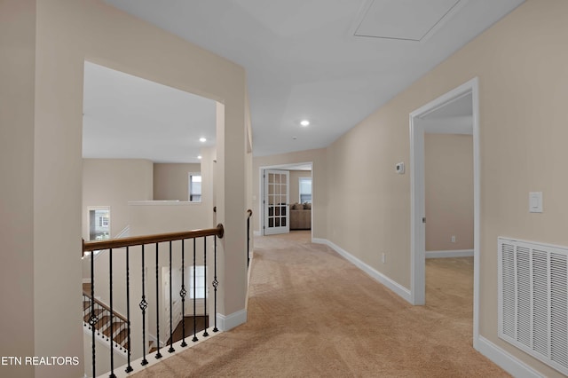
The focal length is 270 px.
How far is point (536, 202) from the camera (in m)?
1.665
